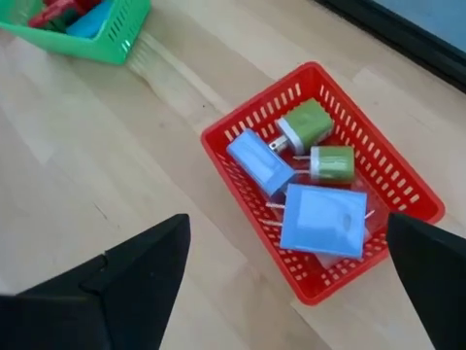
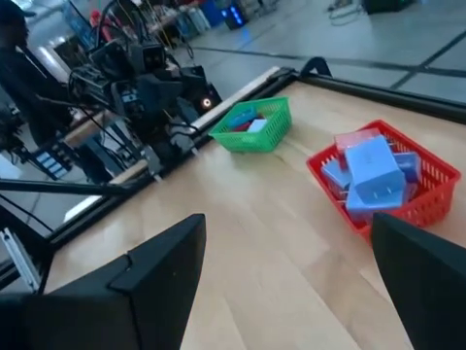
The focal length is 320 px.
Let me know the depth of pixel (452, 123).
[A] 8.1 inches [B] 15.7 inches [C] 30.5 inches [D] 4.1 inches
B
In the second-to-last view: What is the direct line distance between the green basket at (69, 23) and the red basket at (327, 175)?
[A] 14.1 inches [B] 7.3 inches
A
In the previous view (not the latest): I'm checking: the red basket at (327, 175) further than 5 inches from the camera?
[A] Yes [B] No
A
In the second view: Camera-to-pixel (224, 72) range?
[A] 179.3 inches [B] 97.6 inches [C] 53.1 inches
A
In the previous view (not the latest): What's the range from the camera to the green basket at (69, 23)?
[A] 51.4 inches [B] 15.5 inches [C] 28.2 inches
B
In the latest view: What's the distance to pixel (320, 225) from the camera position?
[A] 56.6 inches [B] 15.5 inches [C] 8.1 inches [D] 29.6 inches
B
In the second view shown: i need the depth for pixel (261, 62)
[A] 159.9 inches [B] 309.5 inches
A
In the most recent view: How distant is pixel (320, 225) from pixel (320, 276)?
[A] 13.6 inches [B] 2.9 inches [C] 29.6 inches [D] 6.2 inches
B
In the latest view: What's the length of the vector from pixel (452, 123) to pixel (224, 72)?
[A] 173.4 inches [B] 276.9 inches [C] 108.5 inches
A
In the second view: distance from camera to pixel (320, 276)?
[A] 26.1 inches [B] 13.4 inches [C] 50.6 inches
B
